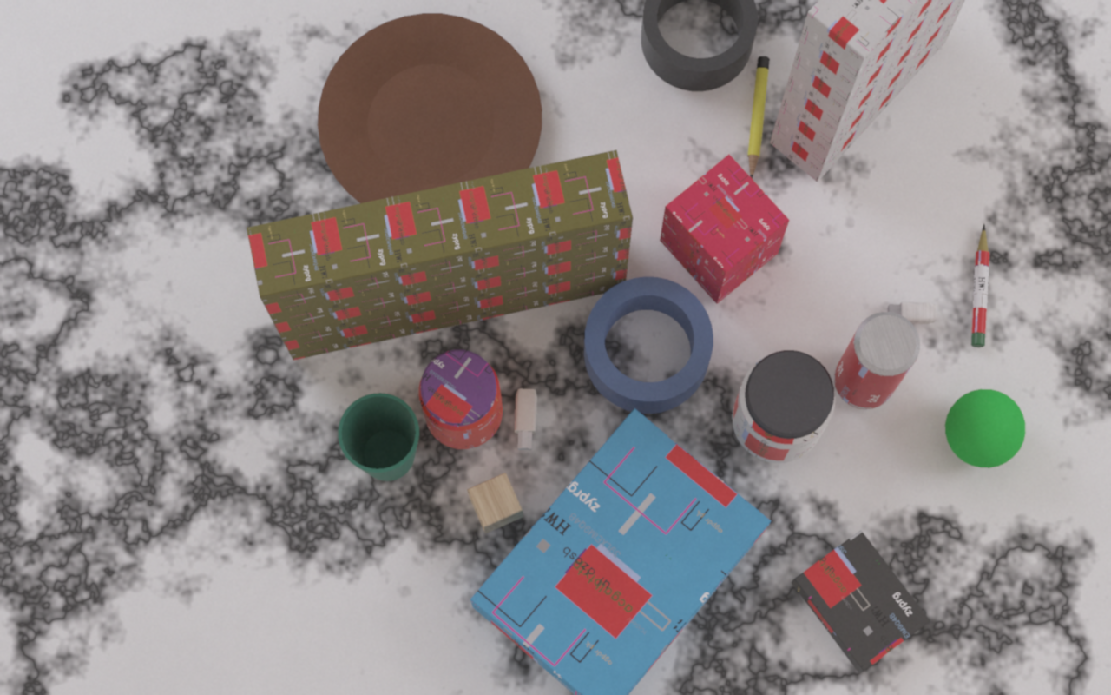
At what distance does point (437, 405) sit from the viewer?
5.468 feet

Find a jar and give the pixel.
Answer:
(783, 406)

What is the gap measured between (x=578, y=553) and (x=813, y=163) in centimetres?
40.2

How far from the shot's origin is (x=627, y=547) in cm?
168.4

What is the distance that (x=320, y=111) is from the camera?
1.816m

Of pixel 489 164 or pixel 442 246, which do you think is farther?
pixel 489 164

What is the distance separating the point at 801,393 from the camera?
65.50 inches

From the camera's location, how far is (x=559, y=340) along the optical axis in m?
1.785

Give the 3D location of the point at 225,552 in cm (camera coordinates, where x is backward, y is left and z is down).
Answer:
(-174.1, 27.9, 17.4)

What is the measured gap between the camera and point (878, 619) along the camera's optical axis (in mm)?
1701

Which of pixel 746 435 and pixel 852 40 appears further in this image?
pixel 746 435

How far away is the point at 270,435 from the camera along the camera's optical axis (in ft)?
5.791

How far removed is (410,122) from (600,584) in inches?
17.83

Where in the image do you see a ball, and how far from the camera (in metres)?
[985,428], 1.698 metres

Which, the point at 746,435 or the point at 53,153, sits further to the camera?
the point at 53,153

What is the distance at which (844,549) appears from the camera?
5.626ft

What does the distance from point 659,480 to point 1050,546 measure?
0.341 meters

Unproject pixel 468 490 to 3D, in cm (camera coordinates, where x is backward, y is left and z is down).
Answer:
(-171.8, 7.3, 11.9)

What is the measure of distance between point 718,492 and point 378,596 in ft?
0.983
